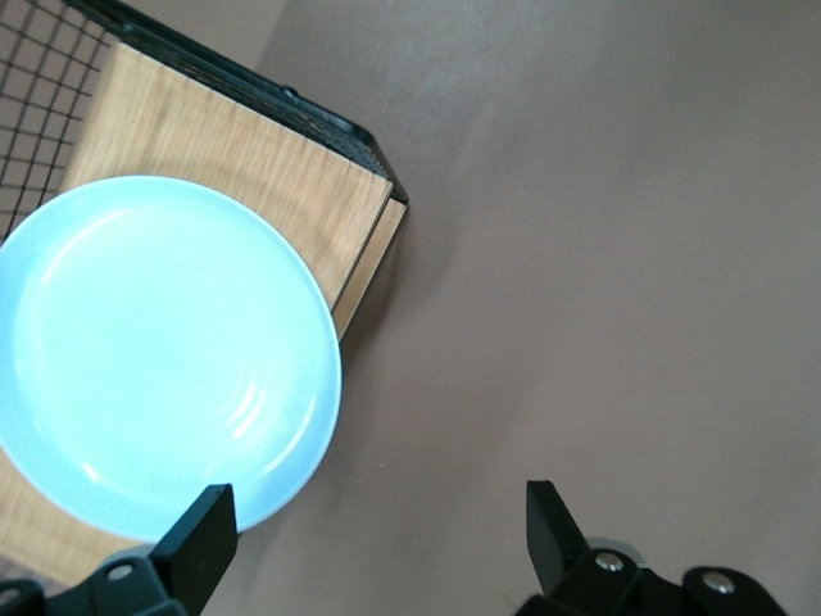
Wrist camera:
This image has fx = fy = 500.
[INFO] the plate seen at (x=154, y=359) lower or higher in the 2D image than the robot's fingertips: Higher
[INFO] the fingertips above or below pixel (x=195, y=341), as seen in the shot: Below
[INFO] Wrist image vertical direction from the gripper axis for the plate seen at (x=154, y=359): Up
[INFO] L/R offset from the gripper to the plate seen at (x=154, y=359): Left by 11.9cm
